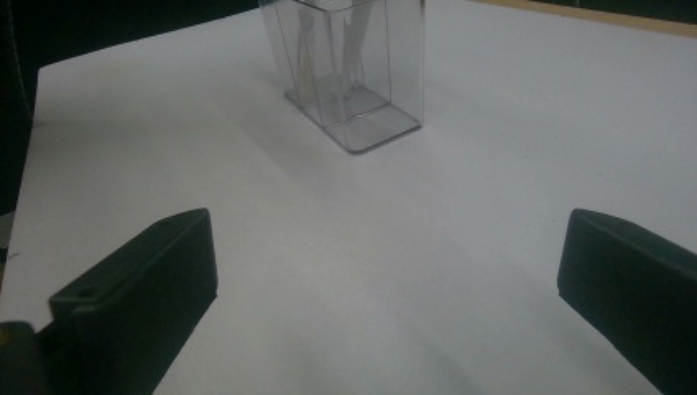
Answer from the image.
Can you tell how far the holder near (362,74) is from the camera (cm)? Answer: The distance from the camera to the holder near (362,74) comes out to 20.1 cm.
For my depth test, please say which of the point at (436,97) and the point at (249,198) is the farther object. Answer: Of the point at (436,97) and the point at (249,198), the one with the larger depth is the point at (436,97).
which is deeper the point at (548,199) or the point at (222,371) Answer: Of the pair the point at (548,199) and the point at (222,371), the one farther out is the point at (548,199).
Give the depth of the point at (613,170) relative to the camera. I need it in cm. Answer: The distance from the camera to the point at (613,170) is 19.2 cm.
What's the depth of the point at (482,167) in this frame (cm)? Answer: From the lens, the point at (482,167) is about 20.7 cm away.
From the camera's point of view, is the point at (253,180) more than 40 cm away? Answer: No
